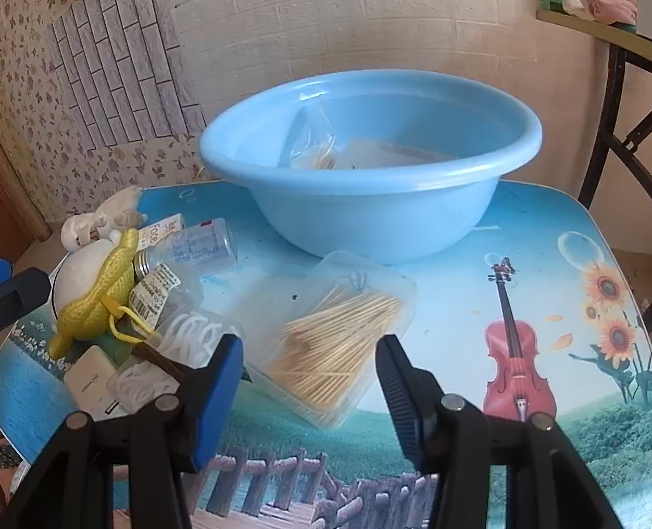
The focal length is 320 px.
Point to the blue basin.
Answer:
(365, 224)

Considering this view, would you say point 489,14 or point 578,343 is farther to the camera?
point 489,14

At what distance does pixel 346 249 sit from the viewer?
20.0cm

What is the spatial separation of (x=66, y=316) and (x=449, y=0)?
78.9 centimetres

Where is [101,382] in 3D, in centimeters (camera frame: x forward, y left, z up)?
(14.7, 13.3, -7.2)

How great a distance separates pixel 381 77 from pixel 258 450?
34.6cm

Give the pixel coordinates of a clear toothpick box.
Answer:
[339, 333]

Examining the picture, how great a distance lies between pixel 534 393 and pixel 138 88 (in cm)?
112.3

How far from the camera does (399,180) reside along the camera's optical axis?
0.127 meters

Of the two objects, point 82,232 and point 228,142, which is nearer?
point 228,142

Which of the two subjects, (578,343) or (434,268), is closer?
(578,343)

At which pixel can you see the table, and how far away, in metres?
(574, 245), 0.210 metres

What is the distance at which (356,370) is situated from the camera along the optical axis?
0.158 meters

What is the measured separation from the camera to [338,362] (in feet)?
0.530

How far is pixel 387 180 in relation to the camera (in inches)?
5.01

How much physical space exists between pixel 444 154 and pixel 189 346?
274mm

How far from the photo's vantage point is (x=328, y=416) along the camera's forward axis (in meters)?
0.147

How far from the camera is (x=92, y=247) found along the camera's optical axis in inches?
7.43

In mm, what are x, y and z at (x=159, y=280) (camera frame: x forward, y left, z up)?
(186, 107, -11)

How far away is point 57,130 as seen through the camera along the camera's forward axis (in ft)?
3.058
